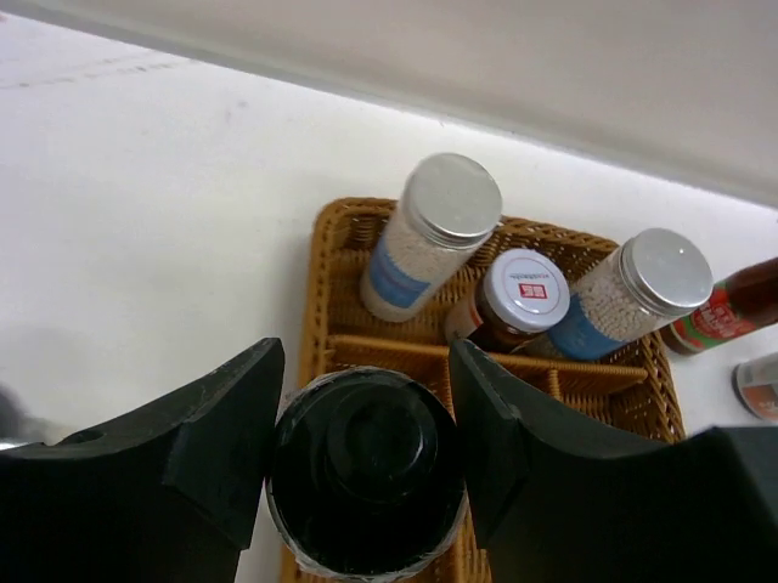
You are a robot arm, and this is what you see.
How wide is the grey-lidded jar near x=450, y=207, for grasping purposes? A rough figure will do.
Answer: Approx. 55 millimeters
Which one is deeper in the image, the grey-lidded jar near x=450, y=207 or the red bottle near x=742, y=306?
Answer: The red bottle
